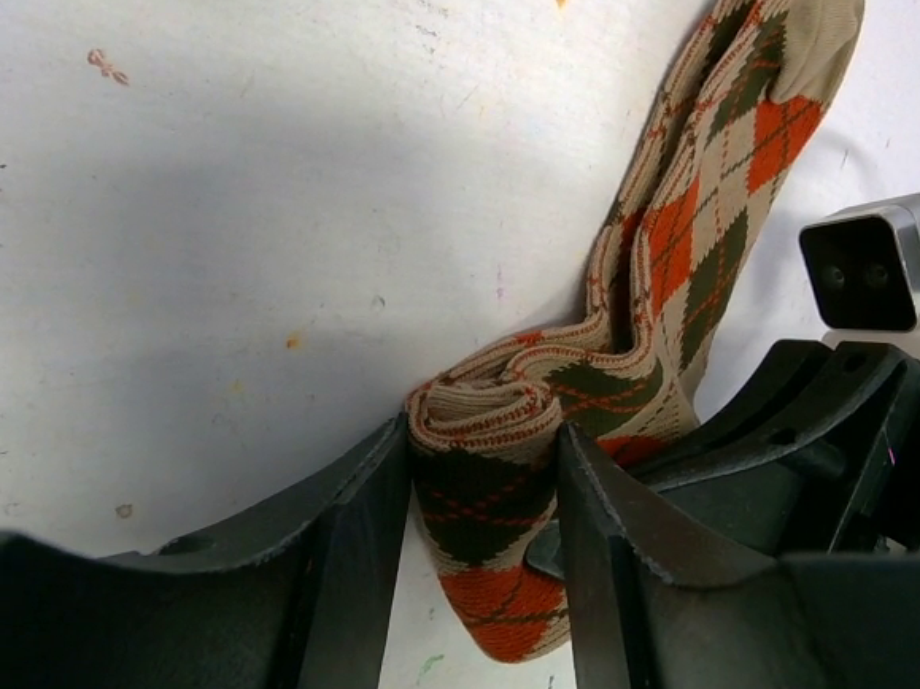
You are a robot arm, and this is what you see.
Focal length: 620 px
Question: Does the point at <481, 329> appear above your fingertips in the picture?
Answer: yes

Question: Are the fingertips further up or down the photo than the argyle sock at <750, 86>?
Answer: down

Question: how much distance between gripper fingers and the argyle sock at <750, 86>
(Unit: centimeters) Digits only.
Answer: 14.5

